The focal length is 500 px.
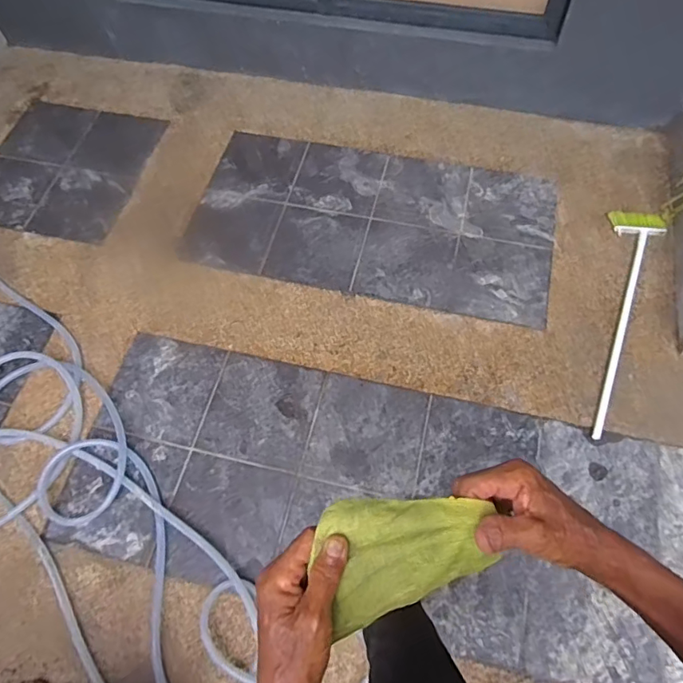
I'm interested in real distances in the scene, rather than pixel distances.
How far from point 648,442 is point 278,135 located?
1555 mm

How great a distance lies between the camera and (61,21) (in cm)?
196.5

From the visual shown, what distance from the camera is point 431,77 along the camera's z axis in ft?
5.951

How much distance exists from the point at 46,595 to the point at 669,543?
1487mm

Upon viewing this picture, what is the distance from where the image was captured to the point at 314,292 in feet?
5.104

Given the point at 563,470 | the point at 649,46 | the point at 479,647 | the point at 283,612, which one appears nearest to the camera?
the point at 283,612

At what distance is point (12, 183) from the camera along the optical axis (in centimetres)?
183.2

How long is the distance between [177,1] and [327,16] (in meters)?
0.554

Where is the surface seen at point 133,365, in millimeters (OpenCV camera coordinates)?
(-603, 69, 1492)

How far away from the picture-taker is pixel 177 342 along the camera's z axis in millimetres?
1516

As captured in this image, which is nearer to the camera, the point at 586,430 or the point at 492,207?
the point at 586,430

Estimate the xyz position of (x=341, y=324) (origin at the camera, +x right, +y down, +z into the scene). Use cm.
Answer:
(0.1, -5.3, 150.3)

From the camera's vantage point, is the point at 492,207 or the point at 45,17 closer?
the point at 492,207

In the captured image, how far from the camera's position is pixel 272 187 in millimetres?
1739

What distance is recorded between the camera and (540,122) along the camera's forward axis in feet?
5.848

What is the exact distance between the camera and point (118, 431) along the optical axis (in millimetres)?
1397

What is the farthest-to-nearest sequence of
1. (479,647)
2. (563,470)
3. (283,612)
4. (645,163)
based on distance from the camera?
(645,163), (563,470), (479,647), (283,612)

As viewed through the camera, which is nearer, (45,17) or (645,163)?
(645,163)

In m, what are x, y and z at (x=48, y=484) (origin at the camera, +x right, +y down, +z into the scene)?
(-0.757, 0.369, 1.346)

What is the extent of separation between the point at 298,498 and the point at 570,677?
0.720 meters

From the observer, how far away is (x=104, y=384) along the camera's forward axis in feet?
4.817

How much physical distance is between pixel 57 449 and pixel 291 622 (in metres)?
1.239

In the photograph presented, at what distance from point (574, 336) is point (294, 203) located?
3.248 feet
